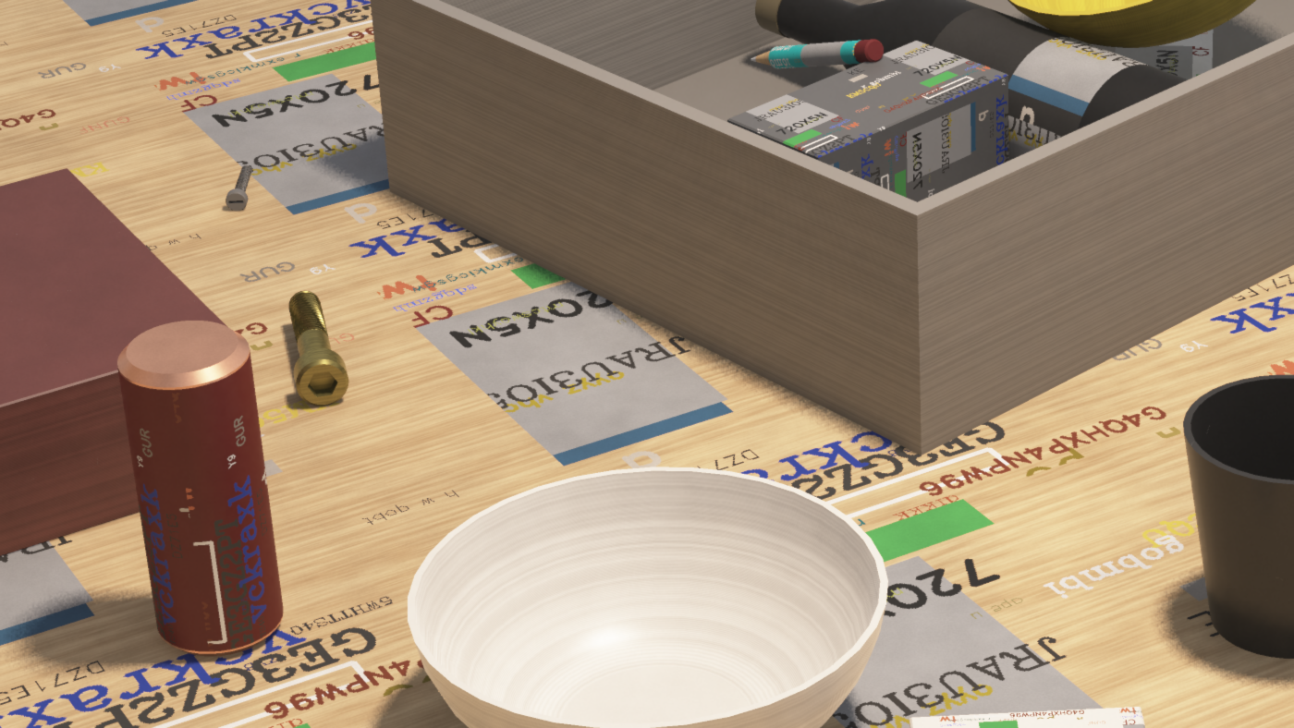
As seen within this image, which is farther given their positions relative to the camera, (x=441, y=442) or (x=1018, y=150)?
(x=1018, y=150)

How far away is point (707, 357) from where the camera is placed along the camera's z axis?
1.559 m

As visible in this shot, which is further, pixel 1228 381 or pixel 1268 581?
pixel 1228 381

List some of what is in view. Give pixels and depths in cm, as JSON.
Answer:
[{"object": "can", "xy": [201, 486], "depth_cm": 131.2}]

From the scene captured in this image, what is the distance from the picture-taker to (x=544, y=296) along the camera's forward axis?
1.625 metres

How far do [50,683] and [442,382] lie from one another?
28.3 cm

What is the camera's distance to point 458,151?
1674 millimetres

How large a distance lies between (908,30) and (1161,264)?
0.242 metres

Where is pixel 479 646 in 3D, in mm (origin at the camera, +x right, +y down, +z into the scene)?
(-67, 113, 1303)

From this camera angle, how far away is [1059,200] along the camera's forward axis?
4.826 feet

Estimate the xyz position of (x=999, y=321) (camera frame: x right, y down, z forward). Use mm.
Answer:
(159, -19, 1472)

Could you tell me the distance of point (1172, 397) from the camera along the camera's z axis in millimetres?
1501

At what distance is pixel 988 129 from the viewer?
1.644 metres

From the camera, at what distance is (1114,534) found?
1400 millimetres

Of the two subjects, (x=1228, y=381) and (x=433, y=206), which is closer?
(x=1228, y=381)

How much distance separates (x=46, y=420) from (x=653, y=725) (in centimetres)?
37.0

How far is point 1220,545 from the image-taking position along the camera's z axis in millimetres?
1296

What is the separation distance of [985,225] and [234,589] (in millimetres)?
369
